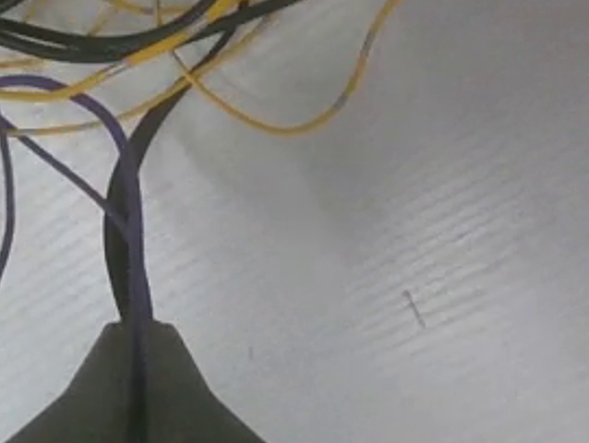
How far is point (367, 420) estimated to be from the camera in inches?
8.95

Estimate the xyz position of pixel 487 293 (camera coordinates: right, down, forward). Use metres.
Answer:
(0.046, 0.017, 0.217)

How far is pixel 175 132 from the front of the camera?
209mm

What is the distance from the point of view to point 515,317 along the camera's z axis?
219 millimetres

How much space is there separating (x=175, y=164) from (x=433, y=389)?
0.087 meters

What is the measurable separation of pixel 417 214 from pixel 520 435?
64 mm

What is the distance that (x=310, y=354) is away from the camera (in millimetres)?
223

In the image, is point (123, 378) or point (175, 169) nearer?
point (123, 378)

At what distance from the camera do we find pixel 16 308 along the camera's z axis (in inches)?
8.77

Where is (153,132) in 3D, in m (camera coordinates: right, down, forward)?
(-0.035, -0.023, 0.209)

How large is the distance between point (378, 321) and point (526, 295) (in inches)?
1.40

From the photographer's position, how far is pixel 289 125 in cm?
20.8

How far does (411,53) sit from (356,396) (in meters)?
0.087

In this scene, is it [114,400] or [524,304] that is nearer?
[114,400]

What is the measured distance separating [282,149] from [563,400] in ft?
0.311

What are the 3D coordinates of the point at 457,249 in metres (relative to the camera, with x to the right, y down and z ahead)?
(0.039, 0.006, 0.215)

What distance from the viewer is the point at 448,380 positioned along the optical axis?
8.80 inches

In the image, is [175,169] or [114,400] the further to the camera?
[175,169]

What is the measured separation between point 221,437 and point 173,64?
0.424ft

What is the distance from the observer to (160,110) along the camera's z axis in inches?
8.17

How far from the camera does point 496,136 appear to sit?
20.8 cm
